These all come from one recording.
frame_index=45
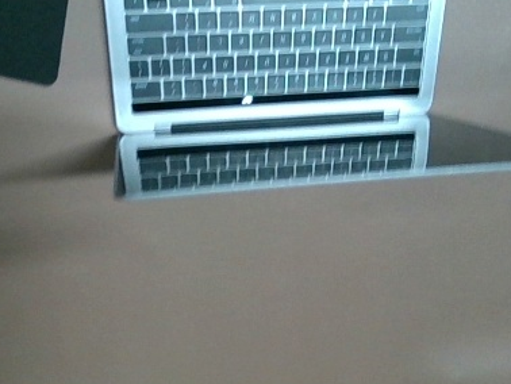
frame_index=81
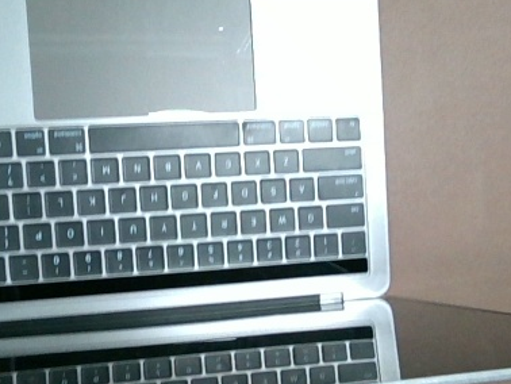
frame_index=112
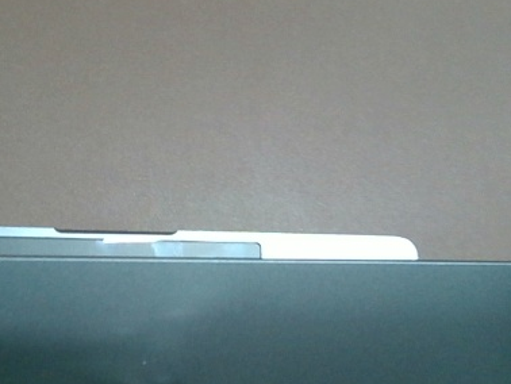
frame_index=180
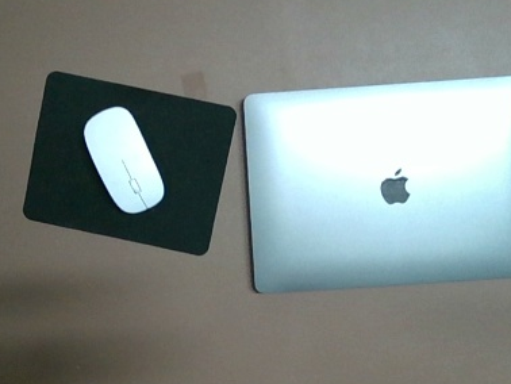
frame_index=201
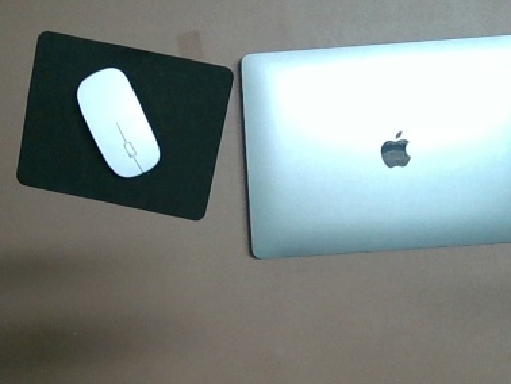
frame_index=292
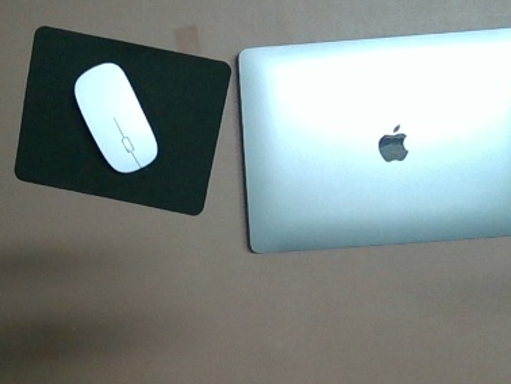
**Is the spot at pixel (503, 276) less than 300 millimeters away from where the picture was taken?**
No.

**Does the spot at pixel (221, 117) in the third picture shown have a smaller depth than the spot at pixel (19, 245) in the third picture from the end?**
Yes.

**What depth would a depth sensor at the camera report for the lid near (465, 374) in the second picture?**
171 millimeters.

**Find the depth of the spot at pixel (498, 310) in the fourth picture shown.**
586 millimeters.

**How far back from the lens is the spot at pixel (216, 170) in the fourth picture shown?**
559 millimeters.

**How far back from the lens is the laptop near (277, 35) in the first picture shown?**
471 millimeters.

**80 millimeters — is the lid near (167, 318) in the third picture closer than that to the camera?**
No.

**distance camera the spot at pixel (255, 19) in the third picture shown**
281 millimeters.

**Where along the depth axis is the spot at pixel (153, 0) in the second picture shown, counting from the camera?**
320 millimeters.

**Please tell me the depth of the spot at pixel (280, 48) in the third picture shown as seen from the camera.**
283 millimeters.

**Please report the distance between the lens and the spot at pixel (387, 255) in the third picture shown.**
272 millimeters.

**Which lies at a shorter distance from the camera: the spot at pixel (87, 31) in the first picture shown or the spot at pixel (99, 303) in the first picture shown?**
The spot at pixel (87, 31) in the first picture shown.

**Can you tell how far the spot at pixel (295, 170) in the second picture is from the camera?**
337 millimeters.

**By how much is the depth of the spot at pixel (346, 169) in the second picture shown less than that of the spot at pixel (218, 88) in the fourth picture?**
210 millimeters.

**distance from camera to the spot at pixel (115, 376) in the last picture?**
565 millimeters.

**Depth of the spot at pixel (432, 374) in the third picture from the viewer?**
172 millimeters.

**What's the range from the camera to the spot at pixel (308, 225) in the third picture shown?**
266 millimeters.

